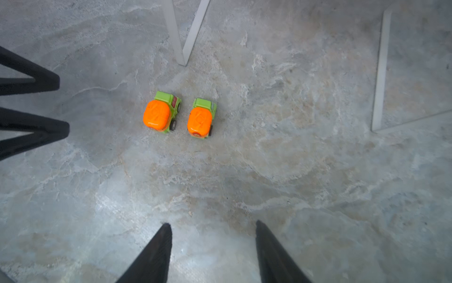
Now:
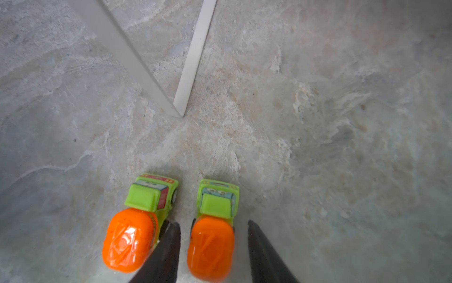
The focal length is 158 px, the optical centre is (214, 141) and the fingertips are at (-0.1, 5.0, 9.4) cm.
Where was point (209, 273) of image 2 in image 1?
[197, 128]
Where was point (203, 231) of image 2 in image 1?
[196, 110]
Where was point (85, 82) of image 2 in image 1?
[122, 39]
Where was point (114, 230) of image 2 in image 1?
[150, 106]
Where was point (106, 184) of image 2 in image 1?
[136, 100]
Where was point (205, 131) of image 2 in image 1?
[199, 75]
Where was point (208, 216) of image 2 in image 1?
[199, 106]
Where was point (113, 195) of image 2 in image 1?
[140, 107]
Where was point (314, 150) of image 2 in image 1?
[261, 91]
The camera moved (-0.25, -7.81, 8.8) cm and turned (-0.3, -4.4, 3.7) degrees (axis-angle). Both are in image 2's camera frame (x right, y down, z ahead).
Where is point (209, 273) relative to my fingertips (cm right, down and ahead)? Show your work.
Same point in image 1: (197, 128)
Lens distortion: small
Without the rotation = (197, 128) rotated by (0.3, 4.4, -3.7) degrees = (208, 128)
Parallax in y = 128 - 273 = -145 px
Pixels from centre = 128 - 141 = -13 px
Depth = (focal length * move down - pixels from centre * move ahead) / parallax = (158 * (-7.81) - (-13) * 8.8) / (-145) = (-1233.98 - (-114.4)) / (-145) = -1119.58 / (-145) = 7.7 cm
Right of the camera ~ -0.2 cm
Down from the camera ~ 6.0 cm
From the fingertips = (right, down, depth) - fingertips = (-0.2, 6.0, 7.7) - (-0.1, 5.0, 9.4) = (-0.1, 1.0, -1.7) cm
Would the fingertips close on that exact spot? yes
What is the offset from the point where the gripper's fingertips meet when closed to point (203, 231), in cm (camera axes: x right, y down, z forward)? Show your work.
Same point in image 1: (196, 110)
Lens distortion: small, but non-square pixels can throw off triangulation
Depth by eye ~ 8.7 cm
Right of the camera ~ -0.6 cm
Down from the camera ~ 4.6 cm
From the fingertips = (right, down, depth) - fingertips = (-0.6, 4.6, 8.7) - (-0.1, 5.0, 9.4) = (-0.5, -0.4, -0.7) cm
Would the fingertips close on that exact spot? yes
